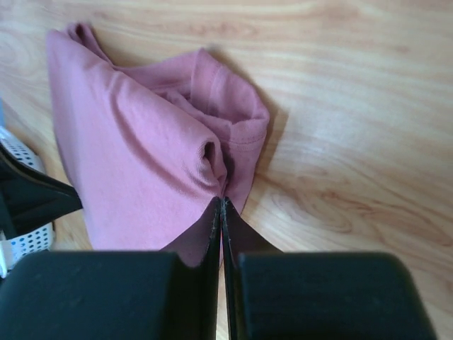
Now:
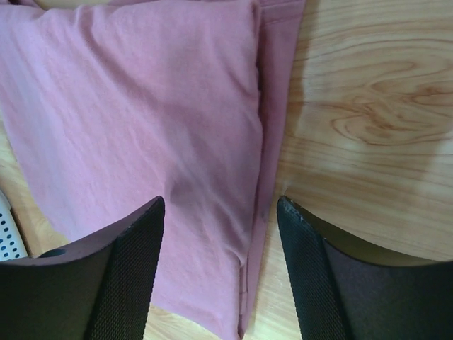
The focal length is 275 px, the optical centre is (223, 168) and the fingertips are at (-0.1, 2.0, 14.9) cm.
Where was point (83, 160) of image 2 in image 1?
[100, 175]
